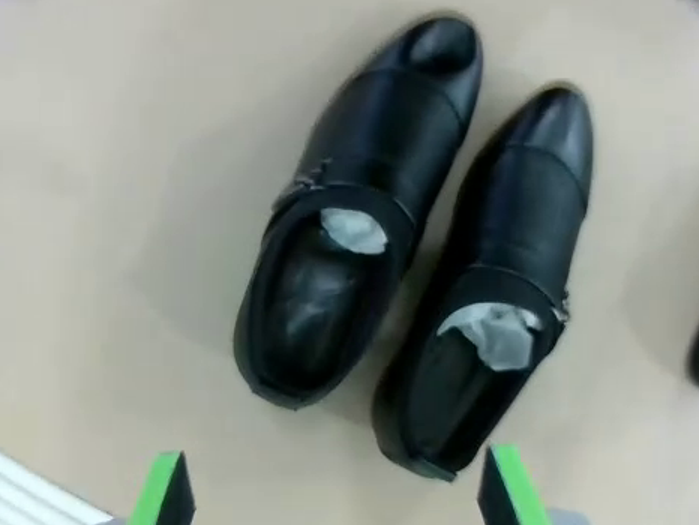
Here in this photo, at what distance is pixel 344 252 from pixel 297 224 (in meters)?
0.028

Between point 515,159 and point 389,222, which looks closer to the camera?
point 389,222

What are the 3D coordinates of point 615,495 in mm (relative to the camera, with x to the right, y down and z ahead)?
(220, 186, 380)

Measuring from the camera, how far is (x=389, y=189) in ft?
0.926

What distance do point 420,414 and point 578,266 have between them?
0.175 metres

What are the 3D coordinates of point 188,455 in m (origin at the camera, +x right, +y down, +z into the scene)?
(-0.114, 0.136, 0.358)

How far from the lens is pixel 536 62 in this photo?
0.370m

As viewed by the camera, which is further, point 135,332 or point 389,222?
point 135,332

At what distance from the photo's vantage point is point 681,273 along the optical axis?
14.95 inches

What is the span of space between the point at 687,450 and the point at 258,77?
45.3 cm

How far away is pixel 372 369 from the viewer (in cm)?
36.5

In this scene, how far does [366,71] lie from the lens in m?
0.330

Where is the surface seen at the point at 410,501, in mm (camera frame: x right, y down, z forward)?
(46, 173, 369)

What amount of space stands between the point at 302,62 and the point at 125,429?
288 mm

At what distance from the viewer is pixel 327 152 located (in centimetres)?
30.2

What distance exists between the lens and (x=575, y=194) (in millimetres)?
324

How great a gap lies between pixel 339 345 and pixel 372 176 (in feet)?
0.296

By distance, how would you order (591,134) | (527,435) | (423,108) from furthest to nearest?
(527,435), (591,134), (423,108)

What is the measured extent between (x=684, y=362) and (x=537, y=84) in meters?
0.249

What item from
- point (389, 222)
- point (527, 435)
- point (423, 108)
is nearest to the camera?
point (389, 222)

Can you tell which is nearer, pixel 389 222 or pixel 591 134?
pixel 389 222

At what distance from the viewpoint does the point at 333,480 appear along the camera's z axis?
1.198ft

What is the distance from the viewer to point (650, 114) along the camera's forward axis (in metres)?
0.376
